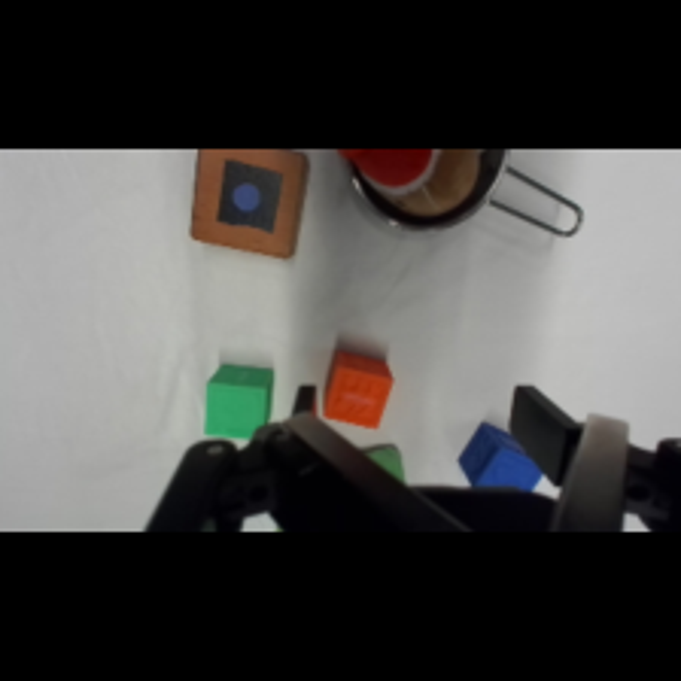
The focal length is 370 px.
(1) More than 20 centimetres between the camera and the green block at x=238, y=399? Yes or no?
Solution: yes
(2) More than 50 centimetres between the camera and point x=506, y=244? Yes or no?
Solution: no
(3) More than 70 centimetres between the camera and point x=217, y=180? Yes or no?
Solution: no
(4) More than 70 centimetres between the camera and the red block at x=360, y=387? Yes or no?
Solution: no
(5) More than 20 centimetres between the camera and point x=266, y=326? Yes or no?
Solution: yes
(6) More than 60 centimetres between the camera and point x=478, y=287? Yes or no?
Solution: no
